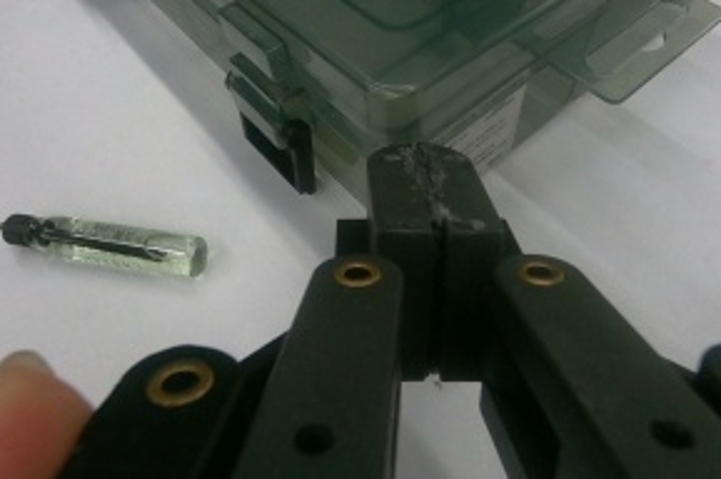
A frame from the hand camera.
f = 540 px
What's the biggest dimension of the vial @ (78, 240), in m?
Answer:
Around 0.052 m, longest side.
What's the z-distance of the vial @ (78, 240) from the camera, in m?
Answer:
0.131 m.
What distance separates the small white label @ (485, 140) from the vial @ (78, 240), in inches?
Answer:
Approximately 4.0 in.
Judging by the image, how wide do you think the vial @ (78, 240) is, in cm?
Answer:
1.0 cm wide.
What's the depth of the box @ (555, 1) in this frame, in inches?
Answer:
Approximately 4.4 in.
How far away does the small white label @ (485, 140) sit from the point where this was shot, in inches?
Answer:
Its depth is about 5.0 in.
